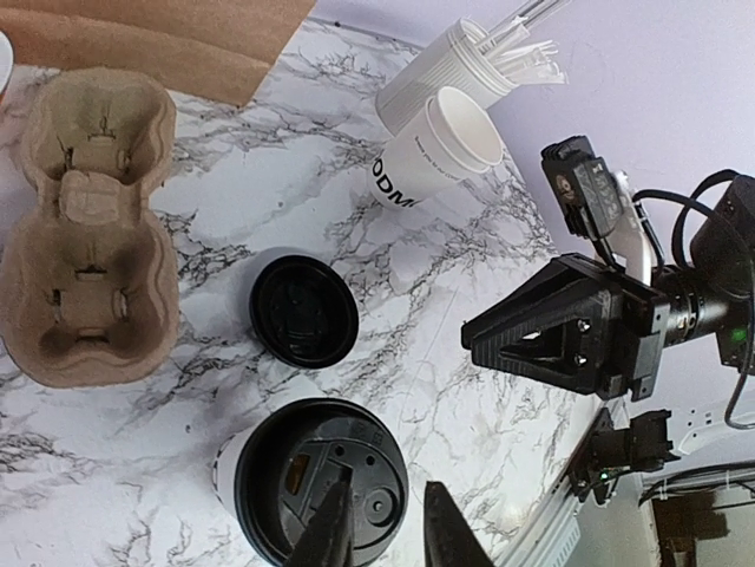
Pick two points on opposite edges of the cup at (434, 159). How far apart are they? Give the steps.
Real size ≈ 7.3 cm
Edge pixels: (407, 125), (455, 185)
Size in pixels = √((455 - 407)² + (185 - 125)²) = 77 px
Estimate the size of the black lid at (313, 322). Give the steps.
Real size ≈ 8.8 cm
Edge pixels: (263, 272), (345, 354)
Size in pixels = √((345 - 263)² + (354 - 272)²) = 116 px
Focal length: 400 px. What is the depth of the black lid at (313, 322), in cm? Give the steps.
Depth = focal length × real size / size in pixels = 400 × 8.8 / 116 = 30.3 cm
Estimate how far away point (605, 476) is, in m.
0.52
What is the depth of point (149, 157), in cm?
22.1
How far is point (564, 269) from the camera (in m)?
0.22
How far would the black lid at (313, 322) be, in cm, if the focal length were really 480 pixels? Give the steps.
Depth = focal length × real size / size in pixels = 480 × 8.8 / 116 = 36.4 cm
